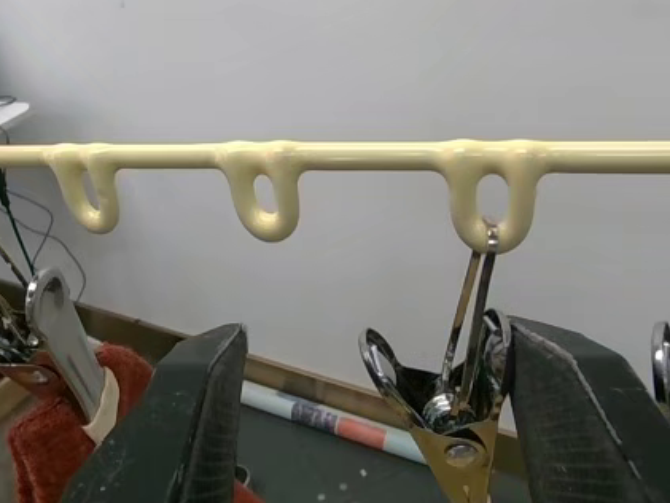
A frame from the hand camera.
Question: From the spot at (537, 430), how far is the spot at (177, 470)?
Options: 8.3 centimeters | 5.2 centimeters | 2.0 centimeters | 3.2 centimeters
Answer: 5.2 centimeters

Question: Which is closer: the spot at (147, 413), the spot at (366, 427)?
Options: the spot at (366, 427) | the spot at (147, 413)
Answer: the spot at (147, 413)

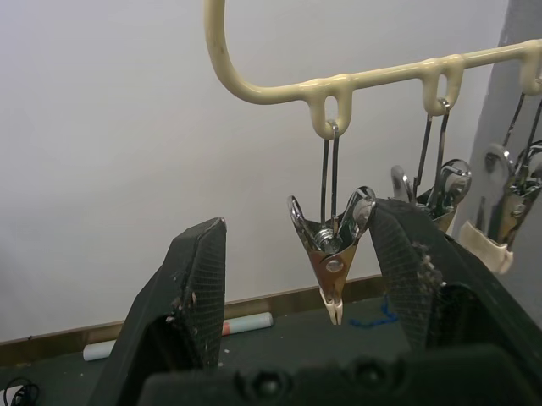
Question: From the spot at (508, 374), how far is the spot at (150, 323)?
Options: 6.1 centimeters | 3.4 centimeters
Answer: 6.1 centimeters

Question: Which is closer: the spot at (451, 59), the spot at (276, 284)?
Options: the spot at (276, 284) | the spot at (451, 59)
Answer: the spot at (451, 59)

